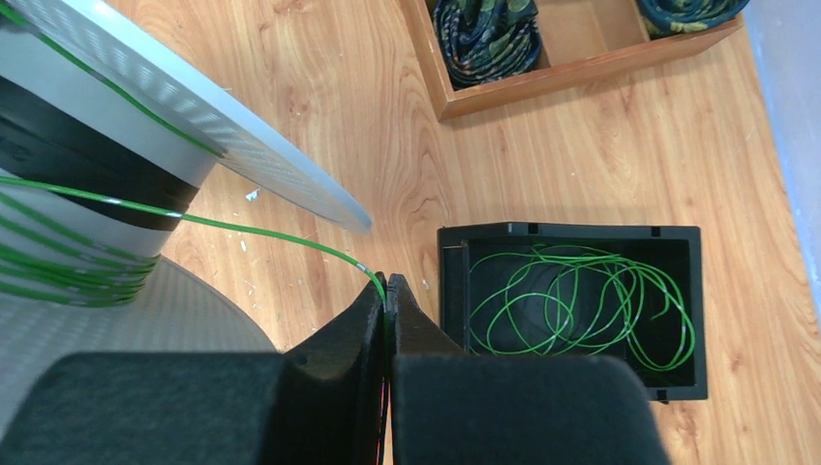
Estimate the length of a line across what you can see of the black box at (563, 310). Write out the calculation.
True span ≈ 18.2 cm
Edge pixels: (441, 308), (702, 314)
Span in pixels = √((702 − 441)² + (314 − 308)²) = 261 px
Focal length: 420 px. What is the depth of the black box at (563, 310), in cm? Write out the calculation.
Distance from the camera = focal length × true span / span in pixels = 420 × 18.2 / 261 = 29.3 cm
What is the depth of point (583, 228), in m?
0.284
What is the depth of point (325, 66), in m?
0.355
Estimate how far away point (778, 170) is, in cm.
38.8
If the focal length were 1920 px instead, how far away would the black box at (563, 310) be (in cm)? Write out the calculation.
Distance from the camera = focal length × true span / span in pixels = 1920 × 18.2 / 261 = 133.9 cm
